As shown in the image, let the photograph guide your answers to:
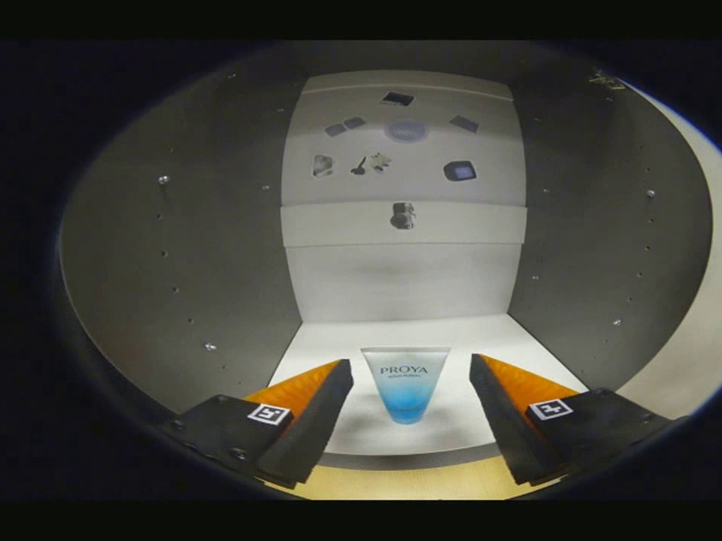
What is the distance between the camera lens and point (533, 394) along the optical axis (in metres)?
0.07

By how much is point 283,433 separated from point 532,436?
0.280 ft

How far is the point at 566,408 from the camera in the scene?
49mm

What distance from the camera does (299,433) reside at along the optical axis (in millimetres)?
65

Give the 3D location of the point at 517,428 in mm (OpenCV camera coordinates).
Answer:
(50, 65, 52)

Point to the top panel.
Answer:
(404, 143)

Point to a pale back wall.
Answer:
(404,282)

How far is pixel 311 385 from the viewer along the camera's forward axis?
4.43 inches

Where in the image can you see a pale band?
[404,223]

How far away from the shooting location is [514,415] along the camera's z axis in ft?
0.20

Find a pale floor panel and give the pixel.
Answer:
[404, 334]

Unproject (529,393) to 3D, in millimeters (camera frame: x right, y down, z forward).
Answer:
(71, 64, 75)

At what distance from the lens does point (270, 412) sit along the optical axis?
2.89 inches

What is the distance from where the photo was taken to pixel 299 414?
0.263ft

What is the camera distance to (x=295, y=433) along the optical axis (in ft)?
0.21
